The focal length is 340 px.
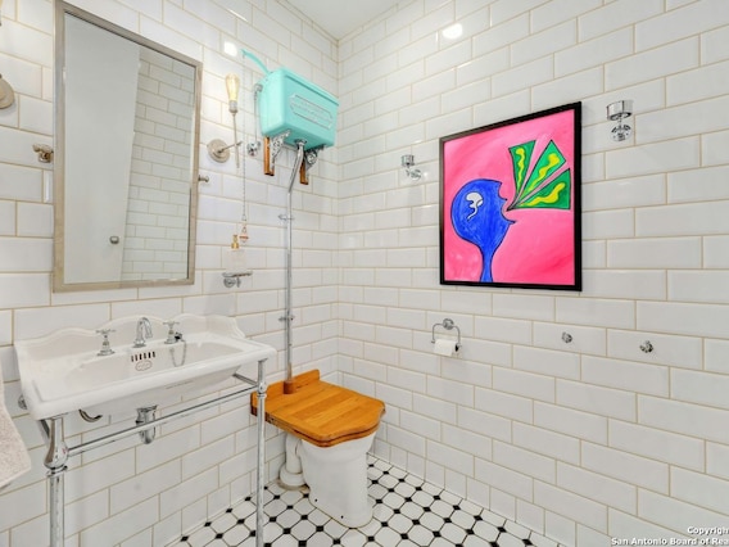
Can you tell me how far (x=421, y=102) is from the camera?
1737 millimetres

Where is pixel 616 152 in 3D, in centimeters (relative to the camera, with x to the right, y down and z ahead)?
(90, -43, 125)

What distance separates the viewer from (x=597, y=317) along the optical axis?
4.29 feet

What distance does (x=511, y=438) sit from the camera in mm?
1503

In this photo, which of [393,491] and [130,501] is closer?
[130,501]

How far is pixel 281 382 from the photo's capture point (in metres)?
1.77

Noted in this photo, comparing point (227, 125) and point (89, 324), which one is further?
point (227, 125)

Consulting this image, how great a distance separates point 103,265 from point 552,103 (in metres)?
1.81

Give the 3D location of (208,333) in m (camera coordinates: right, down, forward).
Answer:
(-0.69, 0.26, 1.45)

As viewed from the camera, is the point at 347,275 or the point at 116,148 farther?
the point at 347,275

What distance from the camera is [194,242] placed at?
4.60 ft

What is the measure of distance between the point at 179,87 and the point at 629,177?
176cm

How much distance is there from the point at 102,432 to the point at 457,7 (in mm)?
2325

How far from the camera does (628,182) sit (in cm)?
124

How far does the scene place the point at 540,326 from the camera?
4.67ft

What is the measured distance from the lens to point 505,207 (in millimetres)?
1478

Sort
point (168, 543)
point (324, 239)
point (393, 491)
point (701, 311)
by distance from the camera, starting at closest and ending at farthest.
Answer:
point (701, 311)
point (168, 543)
point (393, 491)
point (324, 239)

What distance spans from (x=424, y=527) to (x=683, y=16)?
83.1 inches

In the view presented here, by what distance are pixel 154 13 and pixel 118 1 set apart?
0.13 m

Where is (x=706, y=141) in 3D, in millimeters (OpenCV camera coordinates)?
(1076, -416, 1122)

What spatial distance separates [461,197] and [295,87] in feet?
3.01

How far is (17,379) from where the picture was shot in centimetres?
100

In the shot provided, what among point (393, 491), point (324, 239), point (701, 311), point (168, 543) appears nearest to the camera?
point (701, 311)
